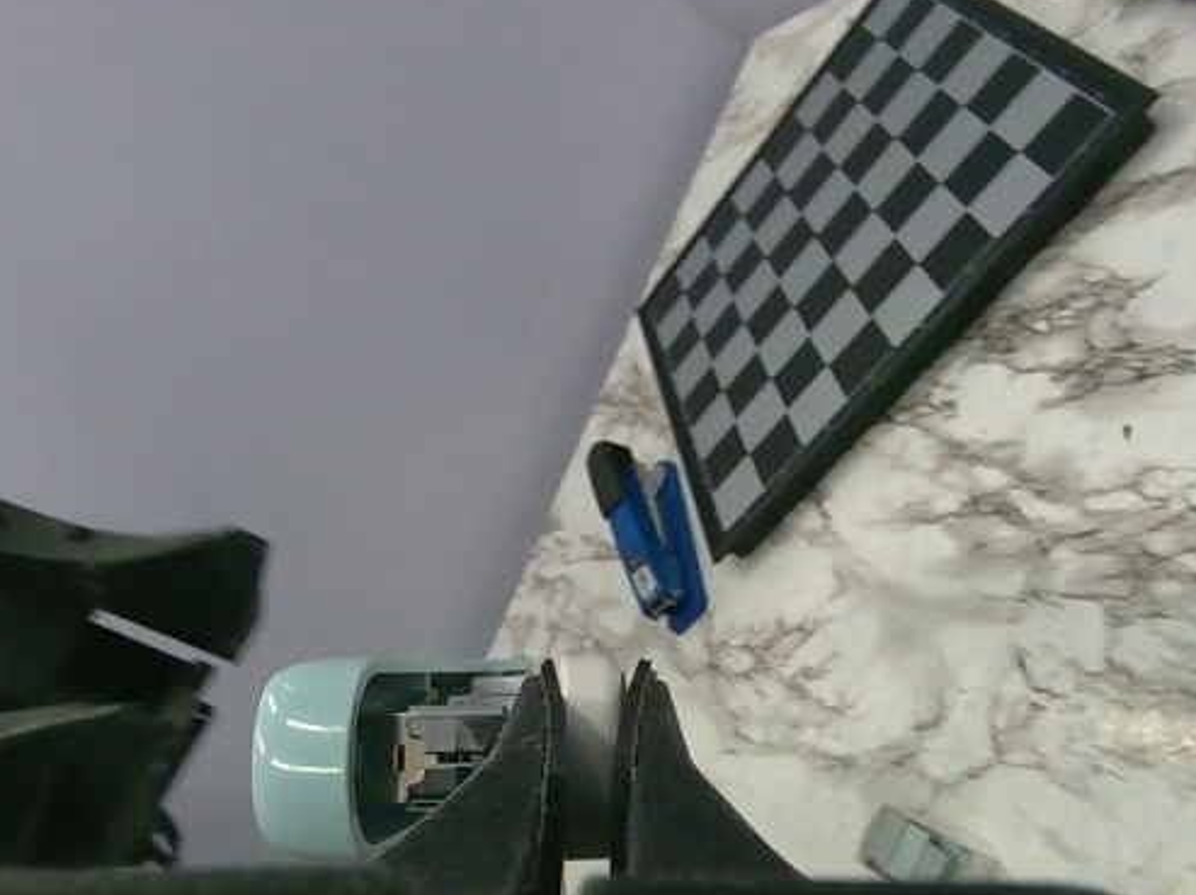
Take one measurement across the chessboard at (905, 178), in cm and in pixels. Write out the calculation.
Real span ≈ 31.3 cm
Endpoints: (673, 422), (1045, 32)
Span in the image = √((1045 - 673)² + (422 - 32)²) = 539 px
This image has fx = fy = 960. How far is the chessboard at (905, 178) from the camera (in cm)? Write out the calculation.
Distance = focal length · real span / span in the image = 960 · 31.3 / 539 = 55.7 cm
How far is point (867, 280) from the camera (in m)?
0.544
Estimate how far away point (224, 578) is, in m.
0.304
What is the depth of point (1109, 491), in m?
0.388
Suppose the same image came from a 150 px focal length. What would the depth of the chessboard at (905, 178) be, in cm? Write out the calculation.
Distance = focal length · real span / span in the image = 150 · 31.3 / 539 = 8.7 cm
